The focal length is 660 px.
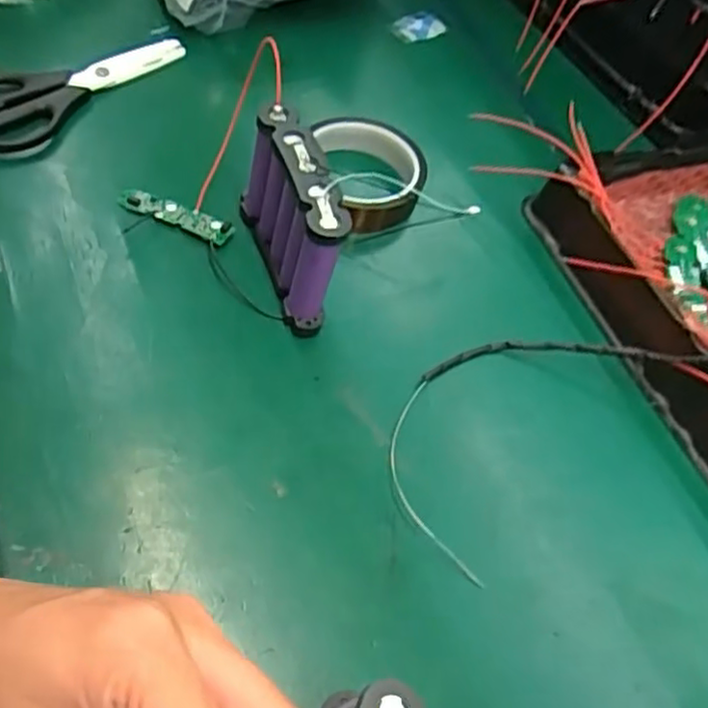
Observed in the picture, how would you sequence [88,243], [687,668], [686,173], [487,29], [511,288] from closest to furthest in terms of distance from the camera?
[687,668] < [88,243] < [511,288] < [686,173] < [487,29]

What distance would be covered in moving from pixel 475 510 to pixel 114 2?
0.567 m

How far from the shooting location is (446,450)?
40.2 cm

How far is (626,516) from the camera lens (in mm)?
409

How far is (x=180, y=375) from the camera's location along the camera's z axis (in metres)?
0.393

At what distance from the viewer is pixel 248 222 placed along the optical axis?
48.0 cm

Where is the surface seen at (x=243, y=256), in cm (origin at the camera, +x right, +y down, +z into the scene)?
(-7.9, -6.3, 45.8)

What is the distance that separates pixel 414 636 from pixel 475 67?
498 millimetres

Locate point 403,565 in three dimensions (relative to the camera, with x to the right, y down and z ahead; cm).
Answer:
(2.4, 11.3, 35.0)

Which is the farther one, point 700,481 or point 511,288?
point 511,288

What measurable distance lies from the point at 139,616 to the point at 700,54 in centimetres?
56.6

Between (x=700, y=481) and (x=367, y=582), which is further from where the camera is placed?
(x=700, y=481)

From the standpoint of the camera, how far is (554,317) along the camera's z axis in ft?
1.655

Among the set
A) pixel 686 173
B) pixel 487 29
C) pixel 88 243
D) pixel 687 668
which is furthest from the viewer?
pixel 487 29

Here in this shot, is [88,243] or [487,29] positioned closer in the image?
[88,243]

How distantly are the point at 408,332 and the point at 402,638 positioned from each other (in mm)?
216

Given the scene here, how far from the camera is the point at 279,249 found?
42.8 cm

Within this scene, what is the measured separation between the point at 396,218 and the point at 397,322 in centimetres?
7.6

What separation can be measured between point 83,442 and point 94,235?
0.516ft

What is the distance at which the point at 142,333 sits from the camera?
15.95 inches

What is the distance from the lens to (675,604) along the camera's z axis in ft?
1.253

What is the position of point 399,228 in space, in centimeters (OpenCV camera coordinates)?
(2.4, -8.2, 50.4)

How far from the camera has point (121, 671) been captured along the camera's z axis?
0.501 ft
